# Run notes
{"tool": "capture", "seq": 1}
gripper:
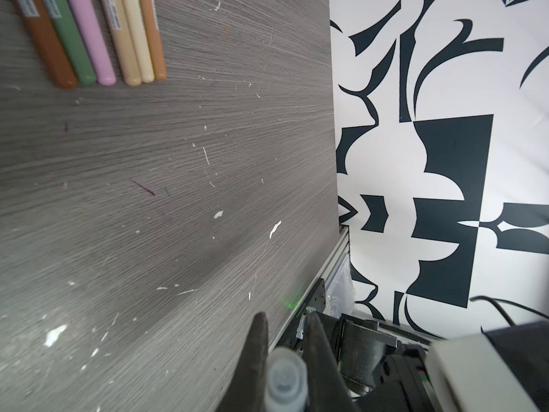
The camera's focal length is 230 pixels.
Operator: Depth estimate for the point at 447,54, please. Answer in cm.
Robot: 42.6cm.
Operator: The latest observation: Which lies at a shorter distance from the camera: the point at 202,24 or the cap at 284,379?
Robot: The cap at 284,379.
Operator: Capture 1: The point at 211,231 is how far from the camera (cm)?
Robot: 23.7cm.
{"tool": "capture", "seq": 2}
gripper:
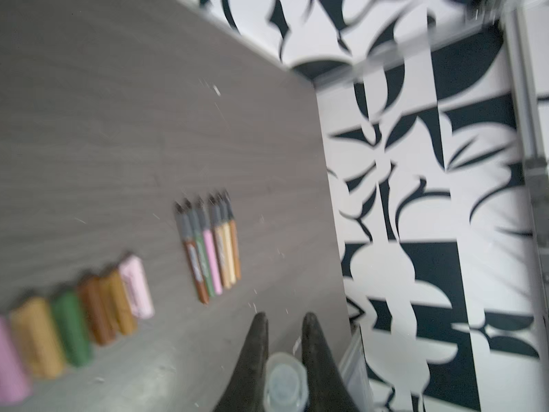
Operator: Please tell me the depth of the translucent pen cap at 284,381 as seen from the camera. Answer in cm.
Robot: 6.6cm.
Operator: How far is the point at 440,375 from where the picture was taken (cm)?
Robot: 63.6cm.
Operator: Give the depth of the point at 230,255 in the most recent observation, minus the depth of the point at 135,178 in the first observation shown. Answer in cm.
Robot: 16.6cm.
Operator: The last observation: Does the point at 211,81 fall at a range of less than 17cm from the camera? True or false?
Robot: False.
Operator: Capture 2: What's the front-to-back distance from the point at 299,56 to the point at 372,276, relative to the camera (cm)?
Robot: 13.7cm.
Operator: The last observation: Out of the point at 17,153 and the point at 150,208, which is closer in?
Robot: The point at 17,153.
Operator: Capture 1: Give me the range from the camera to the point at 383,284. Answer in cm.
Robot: 65.9cm.
